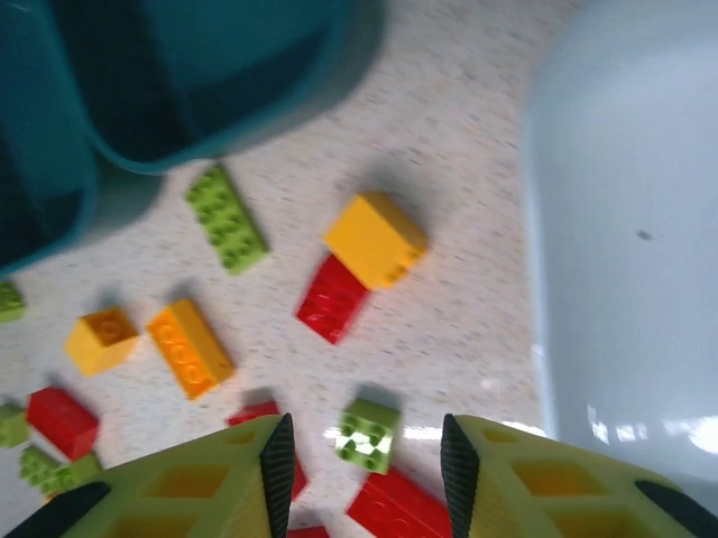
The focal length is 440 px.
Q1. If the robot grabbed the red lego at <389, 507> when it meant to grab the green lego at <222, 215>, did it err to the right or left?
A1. right

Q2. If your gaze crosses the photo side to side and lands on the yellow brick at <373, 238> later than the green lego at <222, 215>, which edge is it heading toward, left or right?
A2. right

